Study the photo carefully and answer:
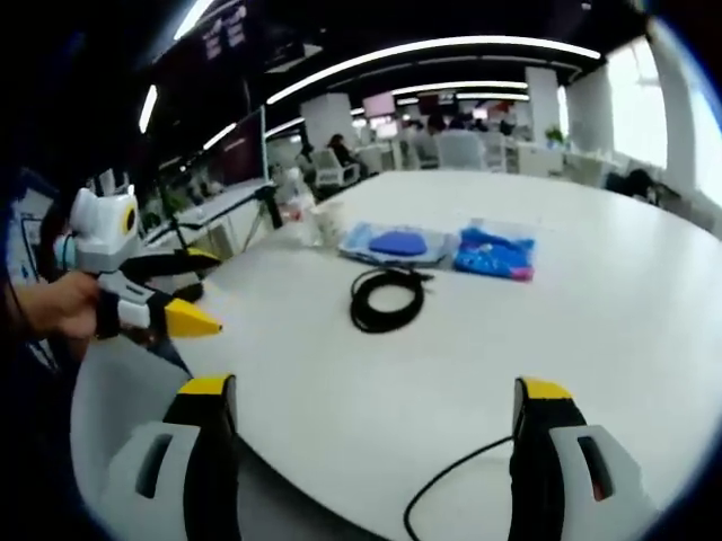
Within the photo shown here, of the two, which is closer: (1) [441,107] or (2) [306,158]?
(1) [441,107]

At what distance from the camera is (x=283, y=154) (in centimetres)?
426.4

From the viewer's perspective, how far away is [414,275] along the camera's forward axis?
1.129 feet

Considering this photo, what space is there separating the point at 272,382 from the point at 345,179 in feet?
10.544

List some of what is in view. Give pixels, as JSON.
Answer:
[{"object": "thin black cord", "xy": [443, 471]}]

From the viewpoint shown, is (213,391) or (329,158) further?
(329,158)

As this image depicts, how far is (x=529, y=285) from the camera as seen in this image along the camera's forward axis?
0.296 metres

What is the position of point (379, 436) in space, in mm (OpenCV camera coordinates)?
(7, 143, 176)

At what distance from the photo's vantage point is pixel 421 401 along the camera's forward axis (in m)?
0.199

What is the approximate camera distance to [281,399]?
221 mm

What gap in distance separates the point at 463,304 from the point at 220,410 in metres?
0.290

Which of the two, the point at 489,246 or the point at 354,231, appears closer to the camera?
the point at 489,246

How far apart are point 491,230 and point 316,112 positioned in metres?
5.464

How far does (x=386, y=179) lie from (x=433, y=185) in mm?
271

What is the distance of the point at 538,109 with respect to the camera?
3250mm

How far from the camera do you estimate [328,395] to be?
0.222 m

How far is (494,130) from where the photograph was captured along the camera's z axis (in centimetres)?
431.3

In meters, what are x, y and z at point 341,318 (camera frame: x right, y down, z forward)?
(-0.042, 0.059, 0.318)
